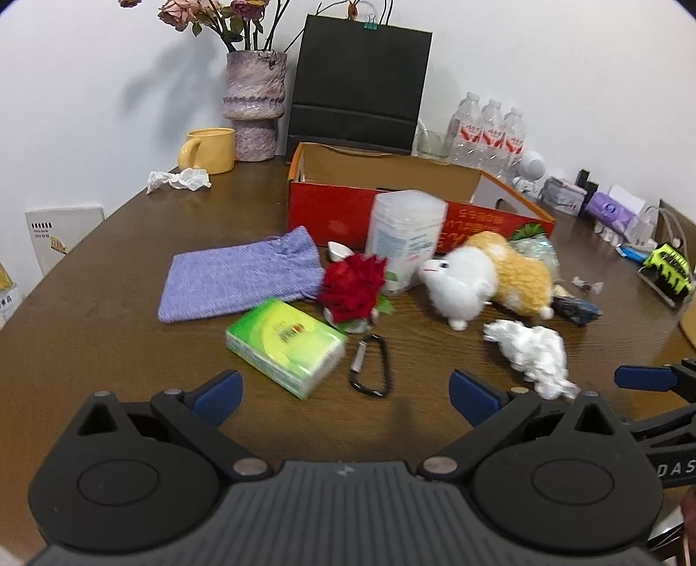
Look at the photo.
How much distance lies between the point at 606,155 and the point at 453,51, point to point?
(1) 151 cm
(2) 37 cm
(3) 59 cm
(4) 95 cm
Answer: 3
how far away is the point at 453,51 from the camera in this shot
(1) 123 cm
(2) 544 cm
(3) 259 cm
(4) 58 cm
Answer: 4
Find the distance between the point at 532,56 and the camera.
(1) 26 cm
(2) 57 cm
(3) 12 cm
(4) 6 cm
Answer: 2
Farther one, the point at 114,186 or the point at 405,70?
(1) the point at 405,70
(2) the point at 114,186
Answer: 2
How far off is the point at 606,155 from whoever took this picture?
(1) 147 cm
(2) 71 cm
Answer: 2
